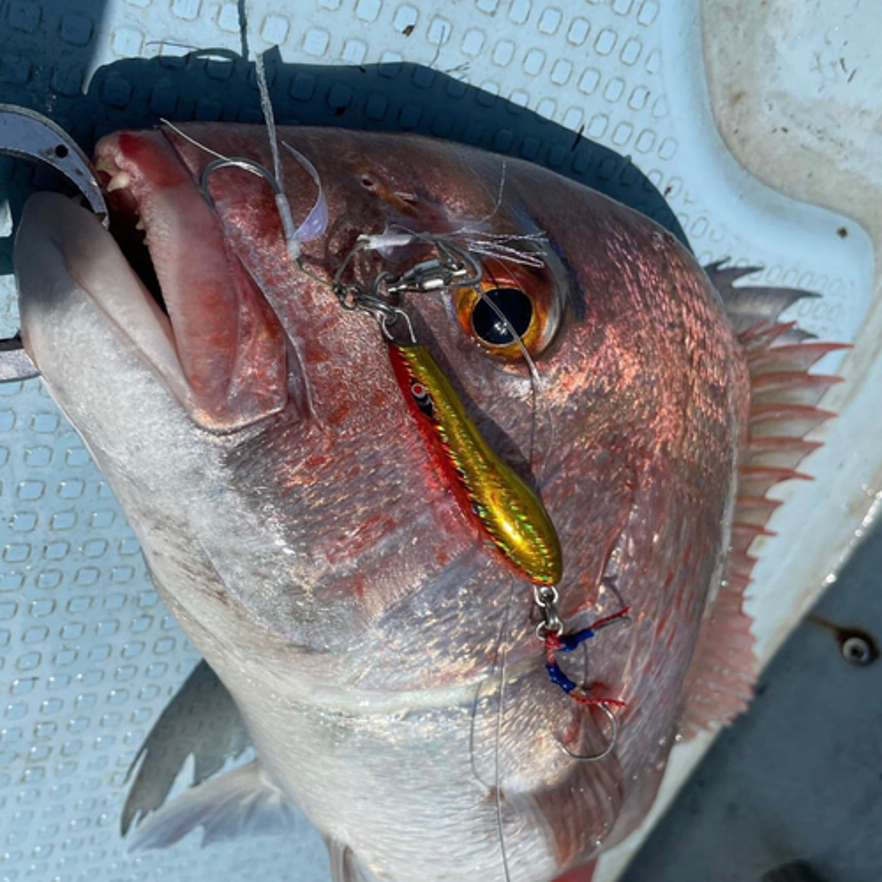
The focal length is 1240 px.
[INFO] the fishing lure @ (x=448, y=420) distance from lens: 29.4 cm
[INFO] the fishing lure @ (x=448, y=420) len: 16.5 cm
